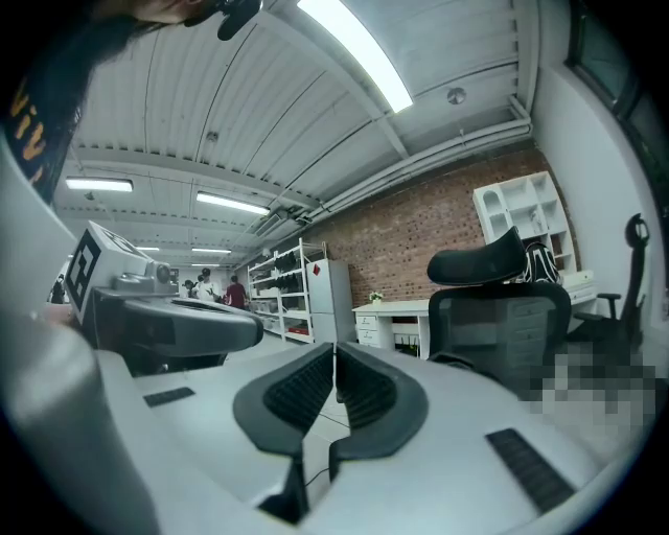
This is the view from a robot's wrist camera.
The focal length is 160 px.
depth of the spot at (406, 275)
216.0 cm.
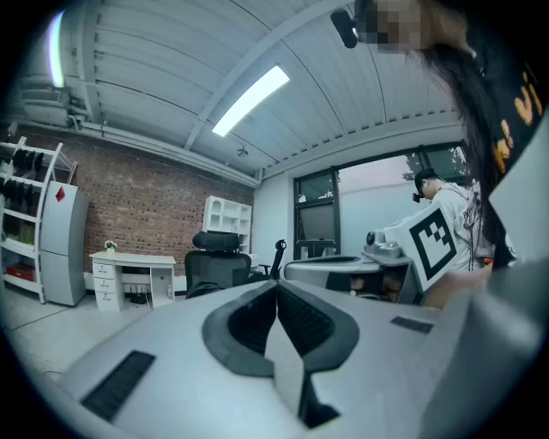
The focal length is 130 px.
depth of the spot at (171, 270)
148.9 cm.
